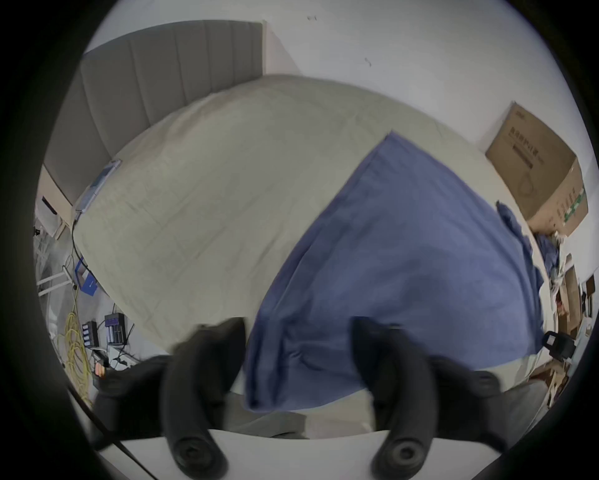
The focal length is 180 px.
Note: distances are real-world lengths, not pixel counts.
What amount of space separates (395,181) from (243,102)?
45.5cm

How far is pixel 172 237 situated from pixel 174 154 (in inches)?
7.58

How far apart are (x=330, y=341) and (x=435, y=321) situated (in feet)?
0.389

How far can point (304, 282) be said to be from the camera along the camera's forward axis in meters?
0.150

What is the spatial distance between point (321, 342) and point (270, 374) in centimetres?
4.9

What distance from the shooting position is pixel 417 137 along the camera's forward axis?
373 mm

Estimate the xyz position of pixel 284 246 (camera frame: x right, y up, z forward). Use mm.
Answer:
(-14, -6, 168)

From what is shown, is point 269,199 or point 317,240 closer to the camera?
point 317,240

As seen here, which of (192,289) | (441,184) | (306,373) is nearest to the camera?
(306,373)

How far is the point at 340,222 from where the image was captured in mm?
188

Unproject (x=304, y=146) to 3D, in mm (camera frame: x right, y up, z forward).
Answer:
(7, 153, 263)

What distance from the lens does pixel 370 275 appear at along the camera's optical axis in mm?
157

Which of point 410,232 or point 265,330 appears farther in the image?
point 410,232

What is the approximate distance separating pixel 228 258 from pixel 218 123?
33.0 centimetres

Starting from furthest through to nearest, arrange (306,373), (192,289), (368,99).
(368,99), (192,289), (306,373)

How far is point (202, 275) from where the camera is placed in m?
0.145

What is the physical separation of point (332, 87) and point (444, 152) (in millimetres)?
553

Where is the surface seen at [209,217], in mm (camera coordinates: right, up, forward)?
(-100, 25, 178)

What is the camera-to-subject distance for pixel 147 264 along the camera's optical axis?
14.2cm

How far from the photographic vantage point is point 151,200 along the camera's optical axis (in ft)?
0.607

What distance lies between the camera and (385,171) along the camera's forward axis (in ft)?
0.824

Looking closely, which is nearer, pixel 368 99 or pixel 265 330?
pixel 265 330

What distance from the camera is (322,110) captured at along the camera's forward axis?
1.210 ft
